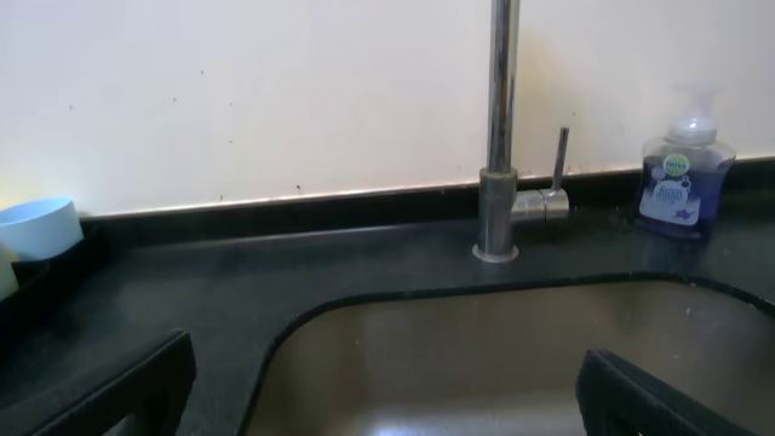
From the camera's view, to catch the blue soap bottle @ x=684, y=182 before it topples sideways into the tap @ x=499, y=145, put the support on its right or left side? Left.
From the camera's view, does putting your hand on the right side of the blue soap bottle @ x=684, y=182 and pushing move the blue soap bottle @ x=684, y=182 toward the tap @ x=499, y=145? Yes.
